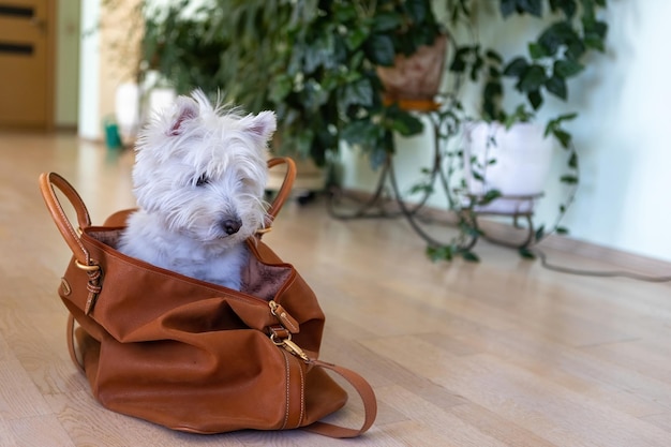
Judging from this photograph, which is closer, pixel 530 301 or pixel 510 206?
pixel 530 301

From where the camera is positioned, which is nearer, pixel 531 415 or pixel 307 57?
pixel 531 415

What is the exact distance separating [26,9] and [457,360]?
26.2 feet

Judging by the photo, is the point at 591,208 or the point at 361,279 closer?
the point at 361,279

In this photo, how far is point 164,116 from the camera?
1321 millimetres

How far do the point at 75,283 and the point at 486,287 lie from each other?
1.44m

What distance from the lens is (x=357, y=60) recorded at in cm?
290

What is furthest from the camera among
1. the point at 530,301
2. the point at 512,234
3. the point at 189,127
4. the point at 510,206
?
the point at 512,234

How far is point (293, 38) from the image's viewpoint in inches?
120

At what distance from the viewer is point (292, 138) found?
3273mm

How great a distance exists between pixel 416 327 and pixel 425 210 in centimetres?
197

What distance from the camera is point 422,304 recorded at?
7.06ft

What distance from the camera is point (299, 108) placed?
330cm

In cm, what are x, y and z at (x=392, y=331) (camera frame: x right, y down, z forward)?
(14, 27, 187)

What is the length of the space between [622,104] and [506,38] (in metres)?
0.68

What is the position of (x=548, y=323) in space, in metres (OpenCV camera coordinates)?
(0.59, 0.28, 2.07)

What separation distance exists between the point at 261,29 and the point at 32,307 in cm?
202

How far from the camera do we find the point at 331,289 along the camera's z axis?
2244 mm

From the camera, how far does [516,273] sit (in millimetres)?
2686

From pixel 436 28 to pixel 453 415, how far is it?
2.10 meters

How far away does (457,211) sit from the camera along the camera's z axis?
290 cm

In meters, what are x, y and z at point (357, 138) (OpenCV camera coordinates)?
(0.09, -0.33, 2.94)

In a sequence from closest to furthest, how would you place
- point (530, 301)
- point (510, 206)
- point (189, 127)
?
point (189, 127), point (530, 301), point (510, 206)
